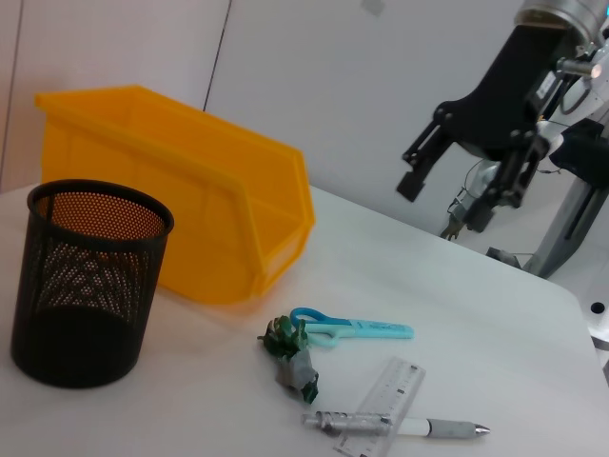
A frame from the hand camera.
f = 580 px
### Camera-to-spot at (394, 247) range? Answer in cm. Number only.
72.2

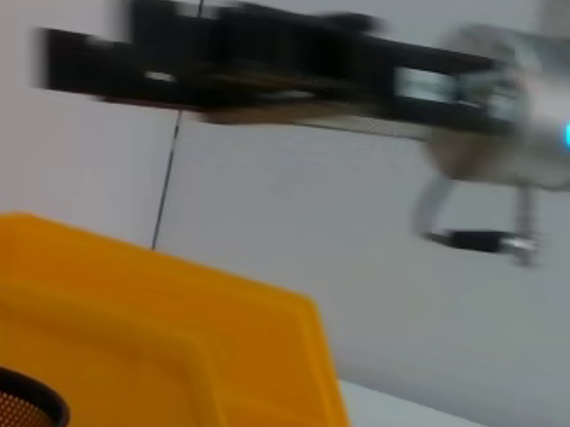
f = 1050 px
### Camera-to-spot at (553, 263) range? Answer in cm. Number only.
80.7

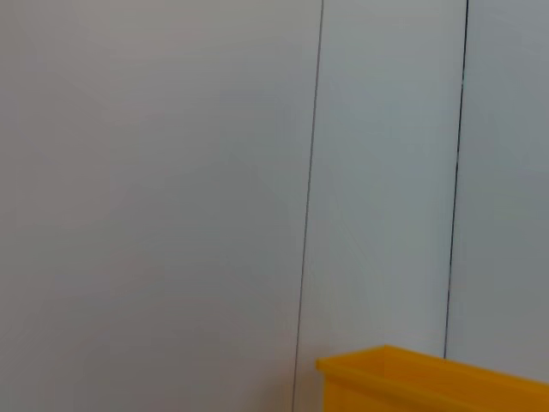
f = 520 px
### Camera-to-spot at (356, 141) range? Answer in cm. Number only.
68.4

